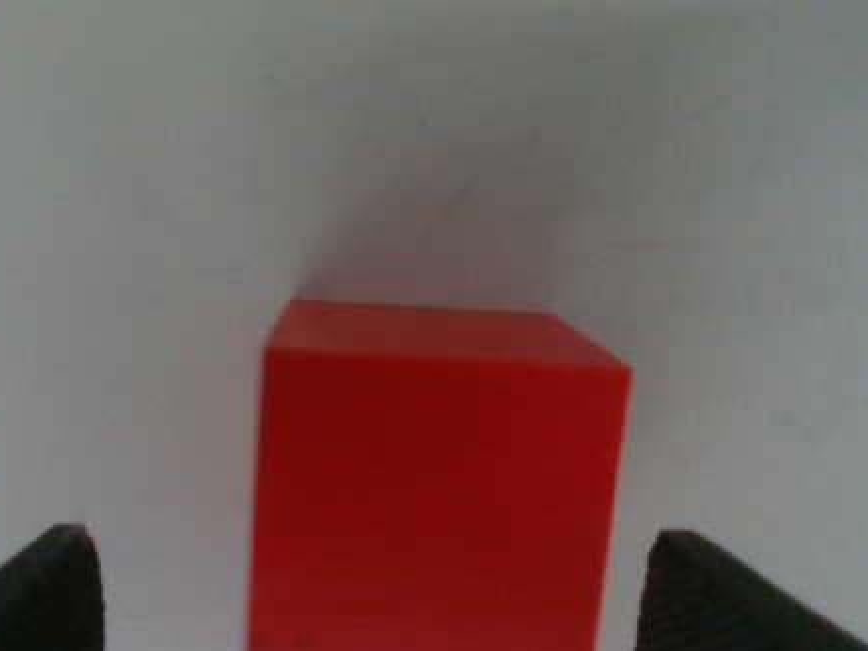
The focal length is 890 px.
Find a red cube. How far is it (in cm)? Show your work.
Position in the image: (442, 411)
Opposite edges: (258, 490), (610, 512)
Size in the image = sqrt((610 - 258)^2 + (512 - 490)^2) = 353 px
Actual size: about 5.1 cm
Distance = focal length * actual size / size in the image = 890 * 5.1 / 353 = 12.9 cm
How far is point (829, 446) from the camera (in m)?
0.17
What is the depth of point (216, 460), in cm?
17.3
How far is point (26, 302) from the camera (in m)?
0.17
